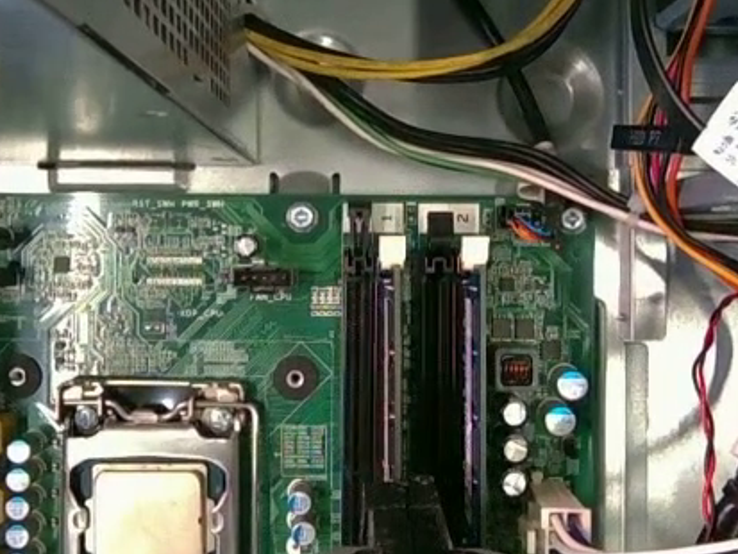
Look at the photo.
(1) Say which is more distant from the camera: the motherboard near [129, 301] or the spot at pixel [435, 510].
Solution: motherboard near [129, 301]
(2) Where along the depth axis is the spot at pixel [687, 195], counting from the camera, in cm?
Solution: 16.4
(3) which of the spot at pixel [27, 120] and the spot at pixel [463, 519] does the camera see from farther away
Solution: spot at pixel [463, 519]
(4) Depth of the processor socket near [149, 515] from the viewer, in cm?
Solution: 18.6
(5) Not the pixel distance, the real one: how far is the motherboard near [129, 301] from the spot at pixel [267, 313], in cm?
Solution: 3.7
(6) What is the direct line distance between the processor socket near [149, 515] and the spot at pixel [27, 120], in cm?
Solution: 10.7
